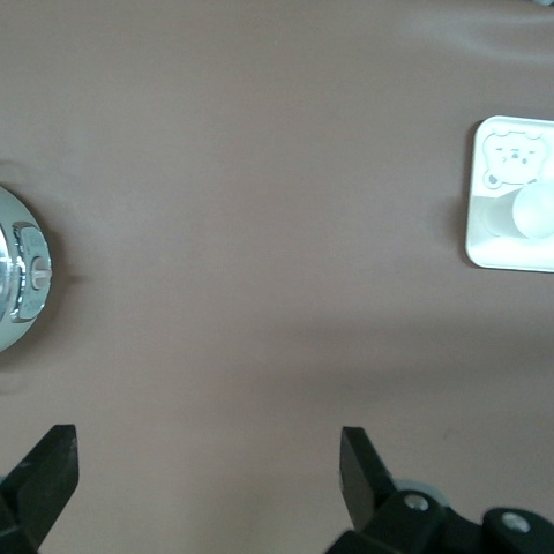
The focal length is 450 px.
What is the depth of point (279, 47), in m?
0.63
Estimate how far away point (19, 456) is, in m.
0.63
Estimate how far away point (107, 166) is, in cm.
62.3
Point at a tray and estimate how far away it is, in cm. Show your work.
Location: (533, 252)
Edge pixels: (532, 270), (542, 120)
Size in the image = √((542 - 532)² + (270 - 120)²) = 150 px
Physical size ≈ 22.2 cm
Depth = focal length · physical size / size in the image = 450 · 22.2 / 150 = 66.6 cm
